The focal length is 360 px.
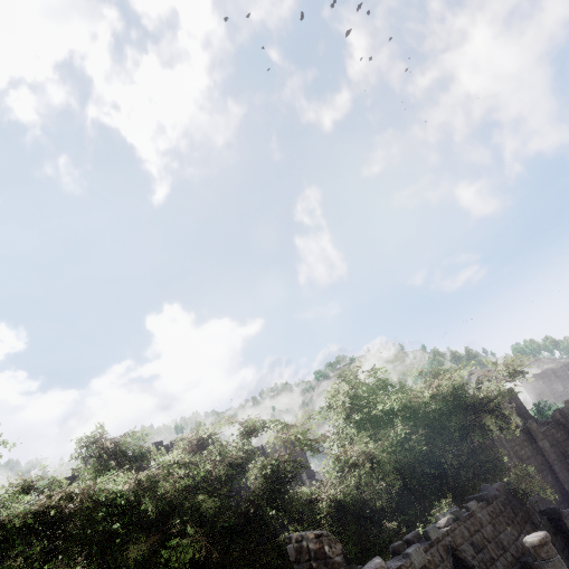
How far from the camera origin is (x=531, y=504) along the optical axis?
15.0 m

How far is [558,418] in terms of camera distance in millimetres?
39767

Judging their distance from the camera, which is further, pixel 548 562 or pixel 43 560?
pixel 548 562

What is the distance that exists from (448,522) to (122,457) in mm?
11092

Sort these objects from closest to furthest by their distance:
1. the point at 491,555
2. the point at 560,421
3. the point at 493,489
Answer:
the point at 491,555, the point at 493,489, the point at 560,421

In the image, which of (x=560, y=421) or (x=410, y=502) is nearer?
(x=410, y=502)

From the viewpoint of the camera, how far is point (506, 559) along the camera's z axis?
1184 centimetres

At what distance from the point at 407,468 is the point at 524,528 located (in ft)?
14.6

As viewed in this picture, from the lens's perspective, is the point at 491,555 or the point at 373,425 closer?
the point at 491,555

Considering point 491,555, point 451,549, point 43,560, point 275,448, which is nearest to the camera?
point 43,560

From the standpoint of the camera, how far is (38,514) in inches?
348

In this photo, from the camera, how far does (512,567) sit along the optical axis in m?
11.8

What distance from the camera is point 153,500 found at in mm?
9000

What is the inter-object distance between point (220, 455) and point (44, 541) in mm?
5844

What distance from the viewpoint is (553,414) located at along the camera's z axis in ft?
132

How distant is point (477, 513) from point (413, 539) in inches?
137

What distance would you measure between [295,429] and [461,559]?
5947 millimetres

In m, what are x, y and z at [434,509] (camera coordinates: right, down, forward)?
(6.41, 9.60, 15.37)

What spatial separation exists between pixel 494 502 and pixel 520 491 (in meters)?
1.89

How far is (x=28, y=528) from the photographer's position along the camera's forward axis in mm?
8501

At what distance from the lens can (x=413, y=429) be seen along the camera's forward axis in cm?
1633

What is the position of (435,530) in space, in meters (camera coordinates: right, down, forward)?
(4.42, 7.18, 10.53)

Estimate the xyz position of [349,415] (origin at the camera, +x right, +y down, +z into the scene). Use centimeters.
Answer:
(312, 625, 1708)
